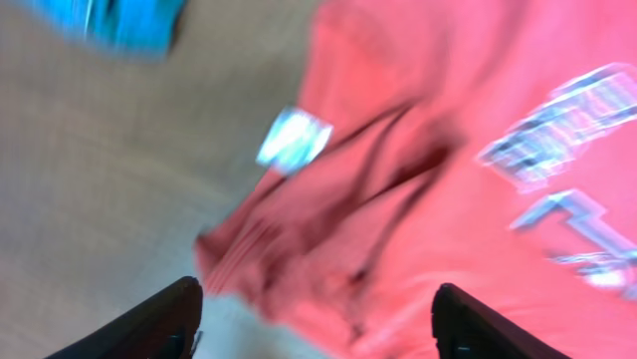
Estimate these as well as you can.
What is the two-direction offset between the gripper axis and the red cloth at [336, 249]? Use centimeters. Right by 1.3 centimetres, down by 7.1 centimetres.
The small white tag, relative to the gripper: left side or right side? Left.
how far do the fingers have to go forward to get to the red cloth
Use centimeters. Roughly 11.1 centimetres.
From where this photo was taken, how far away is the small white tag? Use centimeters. Roughly 21.4 centimetres.
